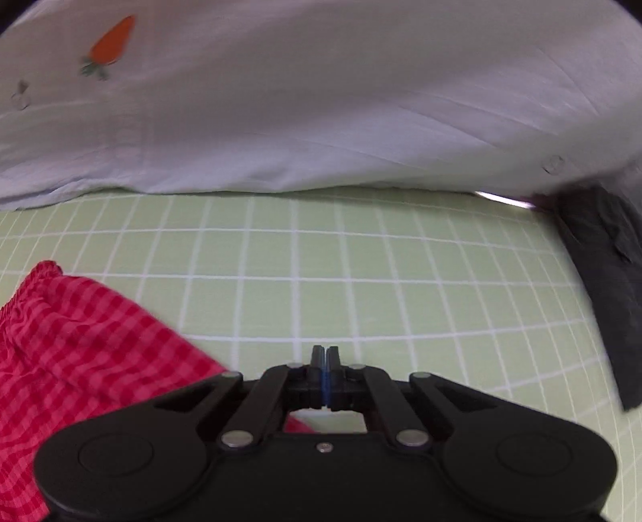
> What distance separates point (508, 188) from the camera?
11.4 in
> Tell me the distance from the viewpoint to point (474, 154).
9.4 in
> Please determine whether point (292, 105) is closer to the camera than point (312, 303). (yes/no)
no
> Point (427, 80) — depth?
7.5 in
